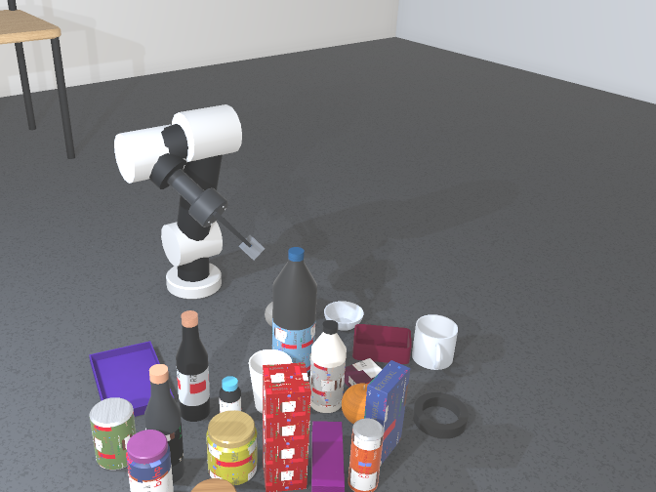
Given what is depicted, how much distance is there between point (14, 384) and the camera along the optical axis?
1.39 m

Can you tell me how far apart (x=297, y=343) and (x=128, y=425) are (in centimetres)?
35.8

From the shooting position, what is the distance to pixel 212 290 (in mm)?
1711

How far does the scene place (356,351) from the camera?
151.0 centimetres

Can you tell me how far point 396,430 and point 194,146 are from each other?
696 millimetres

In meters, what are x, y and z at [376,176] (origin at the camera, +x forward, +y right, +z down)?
(2.454, 0.174, -0.251)

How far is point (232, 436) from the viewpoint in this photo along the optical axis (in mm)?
1152

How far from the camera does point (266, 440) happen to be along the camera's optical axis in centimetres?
112.3

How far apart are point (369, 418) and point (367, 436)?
0.08 metres

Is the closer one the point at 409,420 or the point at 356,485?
the point at 356,485

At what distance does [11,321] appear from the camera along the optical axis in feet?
5.17

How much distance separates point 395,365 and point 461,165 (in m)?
1.50

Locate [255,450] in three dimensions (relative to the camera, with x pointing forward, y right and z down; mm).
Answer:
(1186, -127, 357)

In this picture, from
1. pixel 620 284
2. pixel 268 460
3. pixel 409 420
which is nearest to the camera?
pixel 268 460

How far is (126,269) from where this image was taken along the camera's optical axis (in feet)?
5.92

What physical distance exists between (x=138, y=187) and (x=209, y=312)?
0.79 meters

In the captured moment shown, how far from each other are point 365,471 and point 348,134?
1879 millimetres

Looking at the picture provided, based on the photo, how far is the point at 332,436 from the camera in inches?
49.34

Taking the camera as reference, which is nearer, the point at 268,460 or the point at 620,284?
the point at 268,460

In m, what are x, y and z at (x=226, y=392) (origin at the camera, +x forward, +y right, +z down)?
(1.295, -0.193, 0.280)

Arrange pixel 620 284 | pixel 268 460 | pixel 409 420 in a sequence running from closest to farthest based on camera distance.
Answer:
pixel 268 460 → pixel 409 420 → pixel 620 284

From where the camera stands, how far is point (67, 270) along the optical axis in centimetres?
178.6
